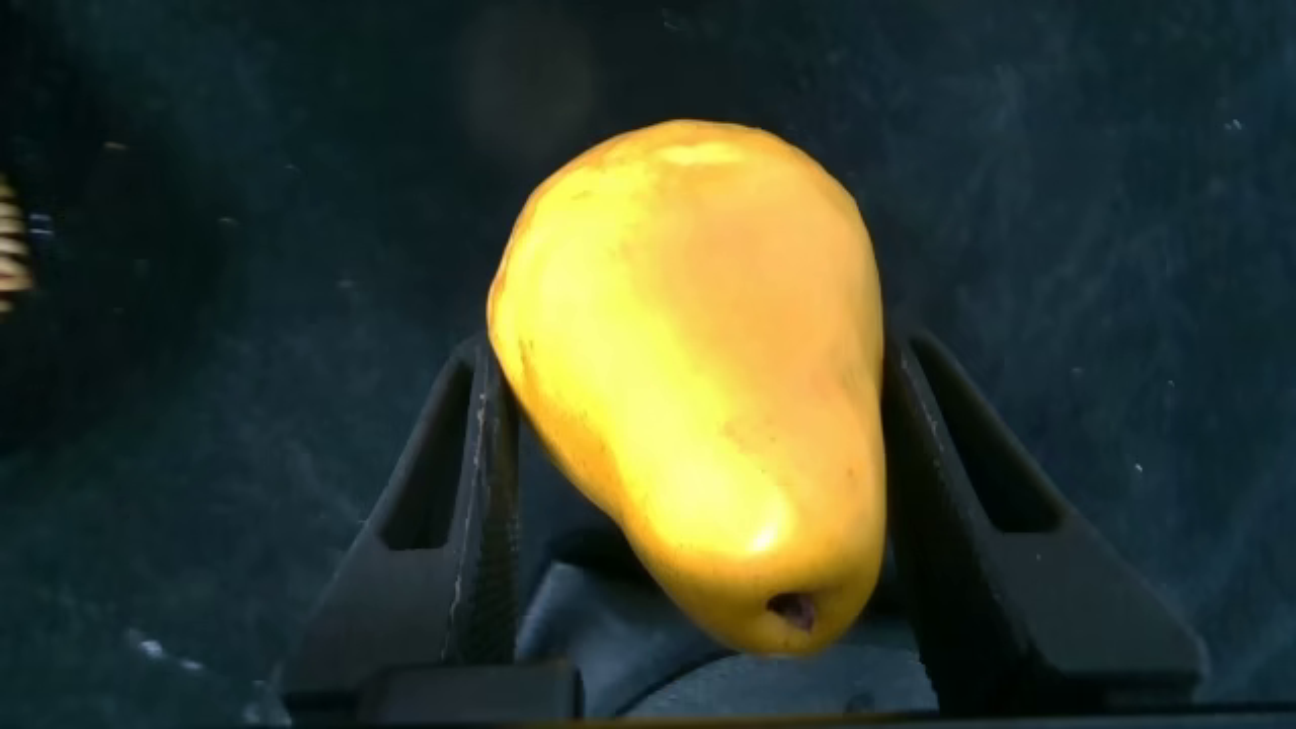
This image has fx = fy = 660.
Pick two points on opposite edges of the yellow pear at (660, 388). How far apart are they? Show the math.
Real span ≈ 5.5 cm
Edges: (515, 392), (881, 383)
Span in pixels = √((881 − 515)² + (392 − 383)²) = 366 px
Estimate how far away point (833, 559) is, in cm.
7.8
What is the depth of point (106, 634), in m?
0.140
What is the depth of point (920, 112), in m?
0.166
